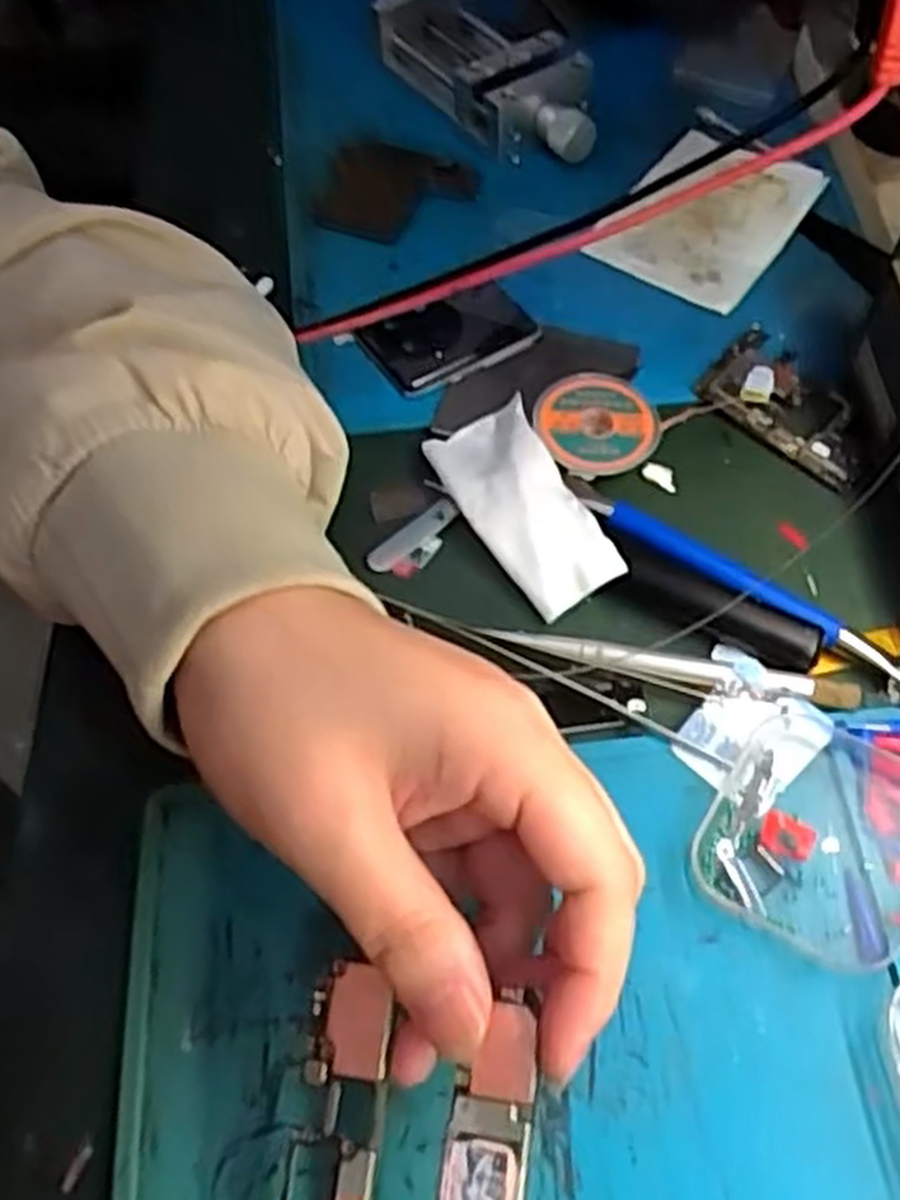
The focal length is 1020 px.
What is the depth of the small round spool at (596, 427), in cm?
37.7
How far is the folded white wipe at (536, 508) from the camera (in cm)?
35.6
